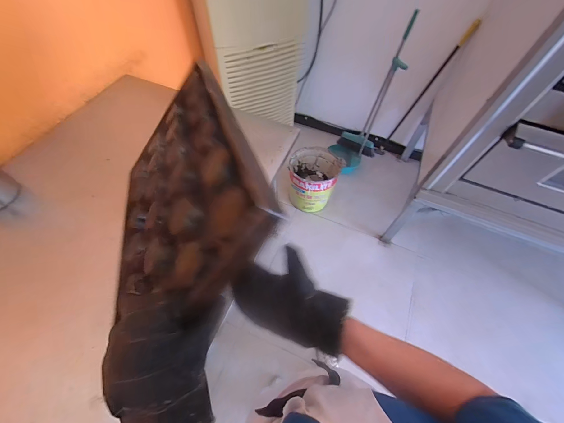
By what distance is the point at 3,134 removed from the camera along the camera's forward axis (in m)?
0.76

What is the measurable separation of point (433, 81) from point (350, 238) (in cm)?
86.1

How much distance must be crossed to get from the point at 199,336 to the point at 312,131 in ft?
5.20

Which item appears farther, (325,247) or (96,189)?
(325,247)

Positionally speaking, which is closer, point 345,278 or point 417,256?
point 417,256

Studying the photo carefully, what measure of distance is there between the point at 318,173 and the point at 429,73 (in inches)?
27.44

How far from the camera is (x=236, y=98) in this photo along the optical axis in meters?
1.26

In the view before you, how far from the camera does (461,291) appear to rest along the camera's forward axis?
1111 millimetres

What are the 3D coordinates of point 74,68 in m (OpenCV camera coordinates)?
(-0.701, -0.485, 0.848)

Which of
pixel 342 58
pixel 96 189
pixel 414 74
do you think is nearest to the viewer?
pixel 96 189

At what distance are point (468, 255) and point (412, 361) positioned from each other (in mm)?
932

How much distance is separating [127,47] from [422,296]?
1.69 m

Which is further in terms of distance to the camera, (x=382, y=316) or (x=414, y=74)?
(x=382, y=316)

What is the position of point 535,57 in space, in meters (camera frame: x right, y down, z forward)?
(0.551, -0.333, 0.534)

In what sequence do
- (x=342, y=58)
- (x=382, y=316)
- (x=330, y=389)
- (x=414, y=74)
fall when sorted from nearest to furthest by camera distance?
(x=330, y=389) → (x=414, y=74) → (x=342, y=58) → (x=382, y=316)

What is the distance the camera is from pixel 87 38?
2.790ft

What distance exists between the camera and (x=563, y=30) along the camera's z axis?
48.0cm

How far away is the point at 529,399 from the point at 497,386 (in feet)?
0.32

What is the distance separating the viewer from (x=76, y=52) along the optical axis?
841mm

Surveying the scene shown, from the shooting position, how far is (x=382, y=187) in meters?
1.51

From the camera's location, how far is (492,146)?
687 mm

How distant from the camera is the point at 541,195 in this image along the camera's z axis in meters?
0.73

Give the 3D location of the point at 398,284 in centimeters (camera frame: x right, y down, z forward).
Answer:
(63.1, 39.1, 132.5)
